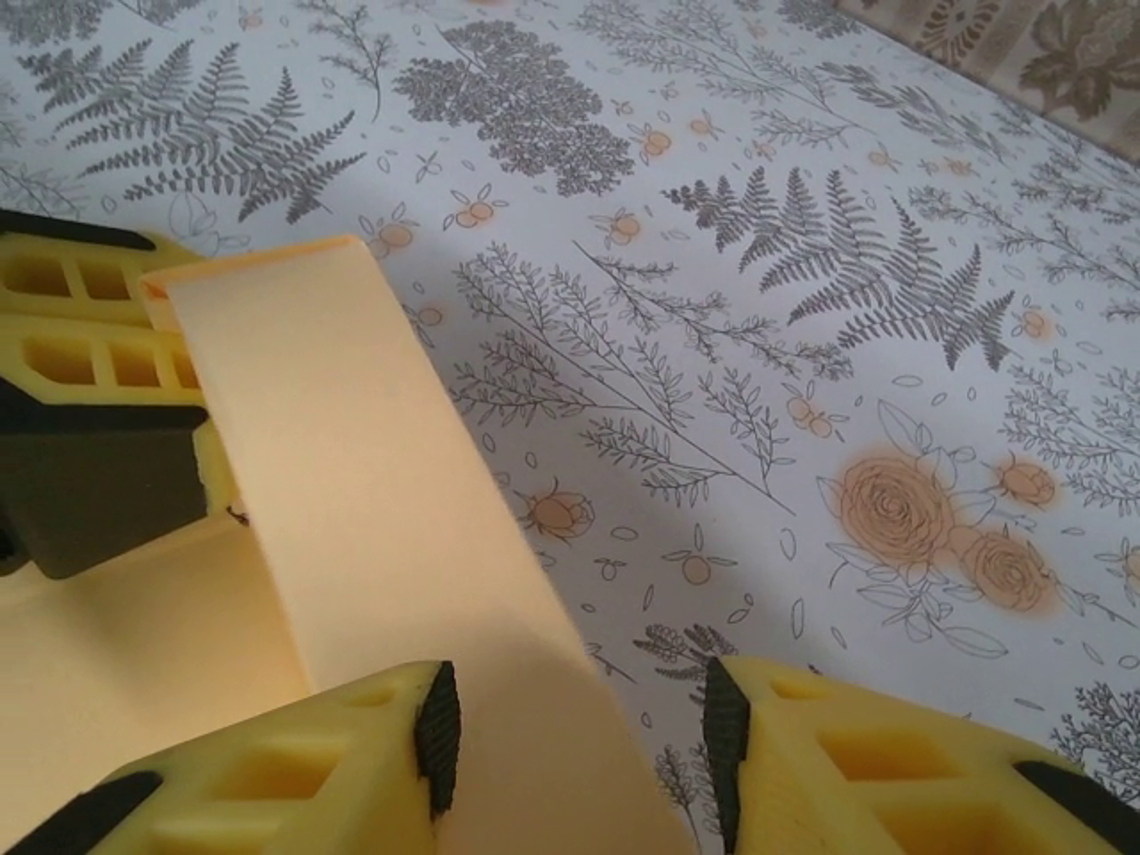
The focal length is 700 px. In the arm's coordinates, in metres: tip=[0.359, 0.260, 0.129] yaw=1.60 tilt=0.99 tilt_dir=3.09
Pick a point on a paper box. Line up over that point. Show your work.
Paper box: pixel (357, 464)
Where the gripper would land: (573, 708)
Offset right in the picture ≈ -0.037 m
Offset up in the picture ≈ 0.039 m
Picture right, in the arm's axes = (cos(yaw), sin(yaw)) = (cos(1.60), sin(1.60)) = (-0.029, 1.000)
Picture up, in the arm's axes = (-sin(yaw), cos(yaw)) = (-1.000, -0.029)
Move = offset right × picture right + offset up × picture up = -0.037 × (-0.029, 1.000) + 0.039 × (-1.000, -0.029) = (-0.038, -0.038) m
New position = tip + move = (0.359, 0.260) + (-0.038, -0.038) = (0.321, 0.222) m
Distance to move = √((-0.038)² + (-0.038)²) = 0.054 m
Lined up to begin with (within 0.02 m)? 0.054 ≥ 0.02, so no
